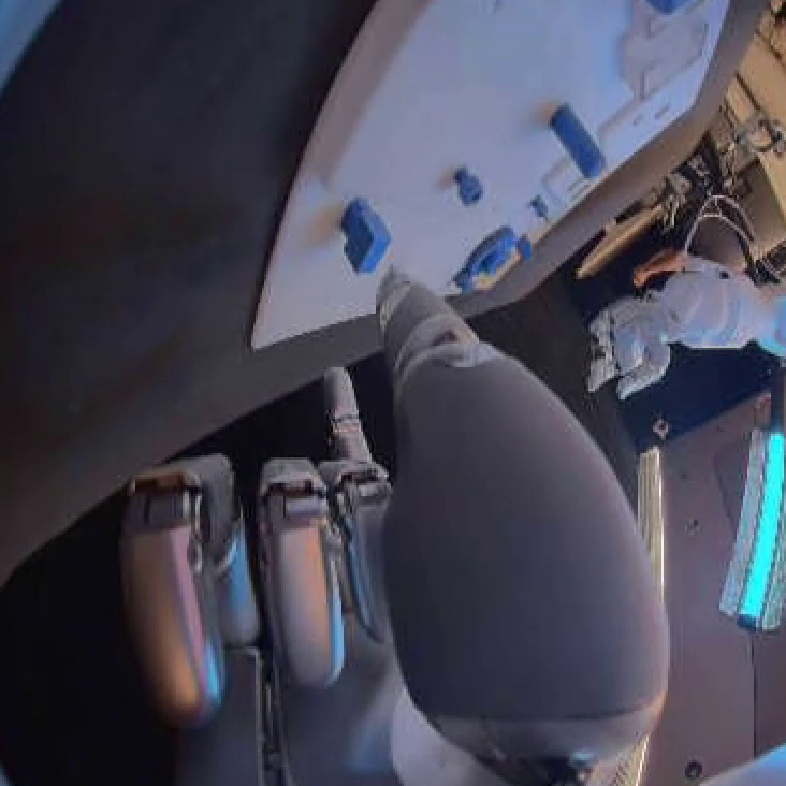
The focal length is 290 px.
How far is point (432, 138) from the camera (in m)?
0.100
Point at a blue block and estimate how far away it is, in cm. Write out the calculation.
Position in the image: (368, 237)
Endpoints: (343, 247), (383, 224)
Size in the image = √((383 - 343)² + (247 - 224)²) = 46 px
True size ≈ 2.1 cm
Distance = focal length · true size / size in the image = 290 · 2.1 / 46 = 13.2 cm
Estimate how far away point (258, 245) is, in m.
0.116
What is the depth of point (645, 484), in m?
1.968
